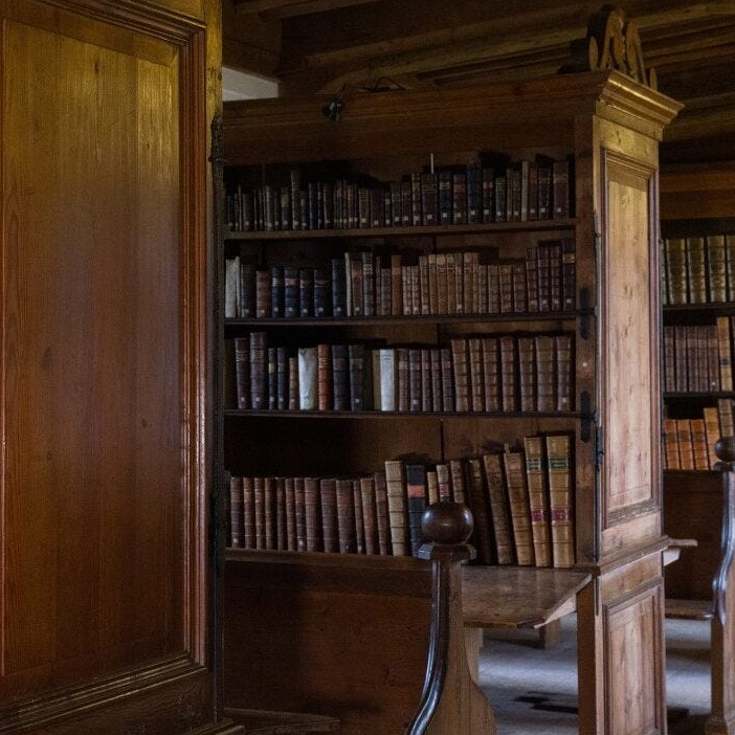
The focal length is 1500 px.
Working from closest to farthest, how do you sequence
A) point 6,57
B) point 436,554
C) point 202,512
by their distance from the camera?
point 6,57 → point 202,512 → point 436,554

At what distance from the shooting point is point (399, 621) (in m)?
4.70

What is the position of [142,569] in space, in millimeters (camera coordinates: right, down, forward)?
(-391, 351, 2623)

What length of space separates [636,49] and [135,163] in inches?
109

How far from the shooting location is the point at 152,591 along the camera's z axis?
104 inches

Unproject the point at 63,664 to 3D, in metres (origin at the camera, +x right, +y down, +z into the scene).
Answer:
(-0.49, 0.48, 2.43)

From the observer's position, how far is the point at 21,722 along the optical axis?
232 centimetres

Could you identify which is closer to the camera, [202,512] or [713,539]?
[202,512]

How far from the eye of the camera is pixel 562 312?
4.66 metres

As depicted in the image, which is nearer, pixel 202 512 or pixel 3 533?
pixel 3 533

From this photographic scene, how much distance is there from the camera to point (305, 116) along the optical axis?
5.06m

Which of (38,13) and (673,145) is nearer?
(38,13)

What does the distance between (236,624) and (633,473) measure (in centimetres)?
139

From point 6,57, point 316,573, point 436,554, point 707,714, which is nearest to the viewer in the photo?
point 6,57

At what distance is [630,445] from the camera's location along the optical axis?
4854mm

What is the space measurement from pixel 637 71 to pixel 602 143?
46cm

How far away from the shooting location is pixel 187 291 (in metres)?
2.71

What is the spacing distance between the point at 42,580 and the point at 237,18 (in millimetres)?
5013

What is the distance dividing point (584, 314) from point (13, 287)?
254 centimetres

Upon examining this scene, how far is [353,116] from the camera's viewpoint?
4.99m

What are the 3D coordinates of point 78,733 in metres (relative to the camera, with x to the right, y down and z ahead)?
(-0.47, 0.59, 2.44)

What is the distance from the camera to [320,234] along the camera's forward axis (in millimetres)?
5039

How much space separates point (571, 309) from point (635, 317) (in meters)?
0.34
